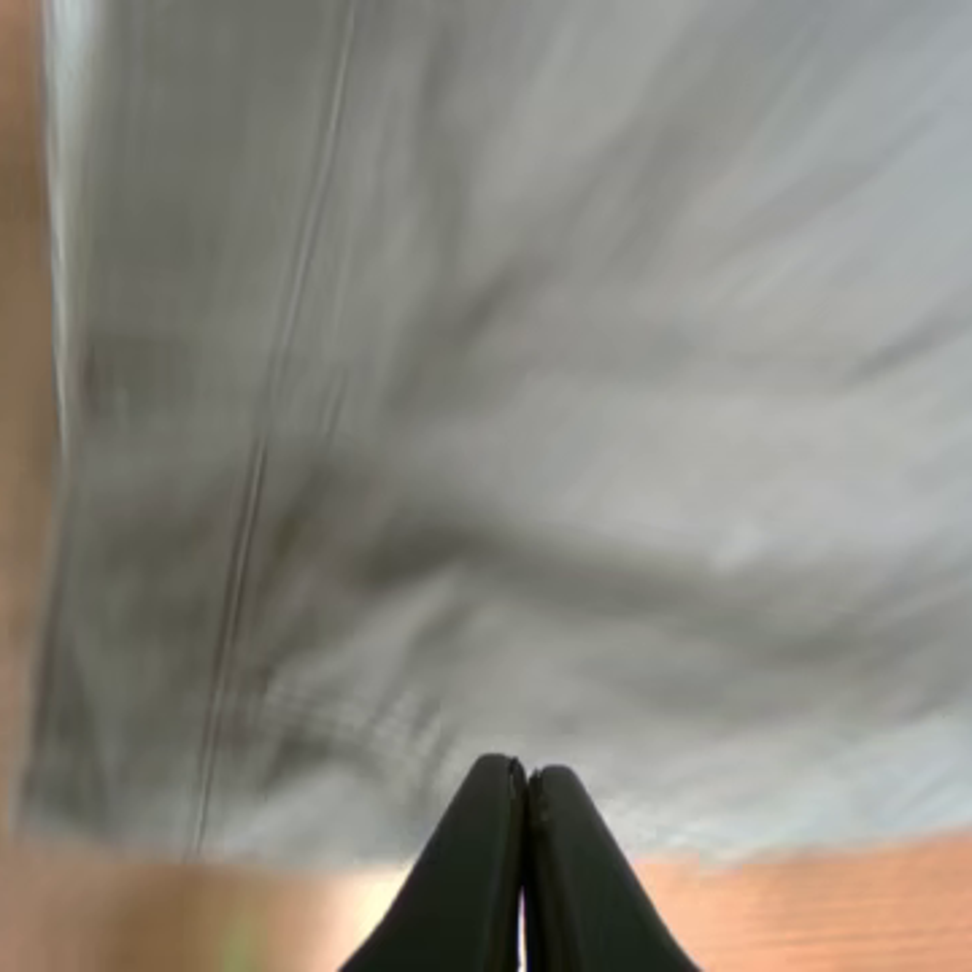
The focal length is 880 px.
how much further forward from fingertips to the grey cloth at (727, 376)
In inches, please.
About 4.7 inches.
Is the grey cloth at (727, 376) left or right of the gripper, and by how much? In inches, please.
Right 1.8 inches.
